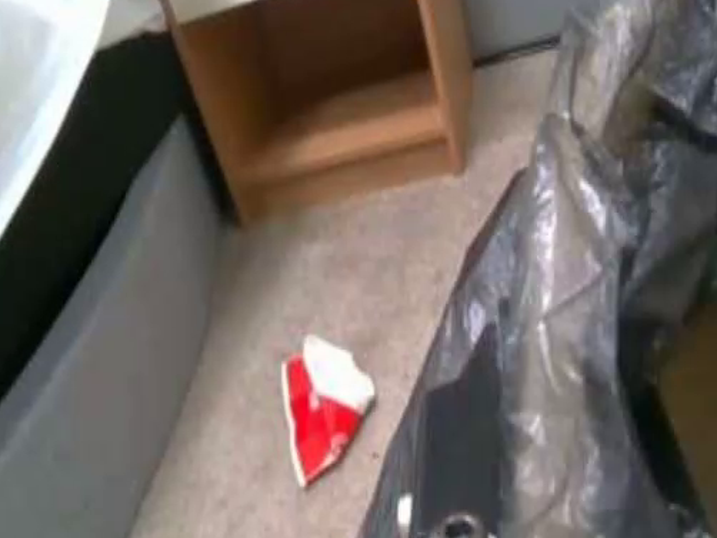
What's the range from the camera to pixel column 374, row 43 in centimetres?
Roughly 139.7 cm
Estimate the distance from the camera to pixel column 87, row 229. I need it in centimetres.
Roughly 92.7 cm
Pixel column 429, row 159 closer than pixel column 390, row 49? Write 1 for yes and 0 for no.
1
Where along the depth axis is pixel column 187, row 74, counting from the camera in centimetres?
Roughly 117.6 cm
190 cm — is pixel column 242, row 338 closer than that to the camera? Write 1 for yes and 0 for no.
1
Tell me how far into the scene pixel column 207, row 174 sits, measured from the camera. I need it in centimetres.
Roughly 124.9 cm
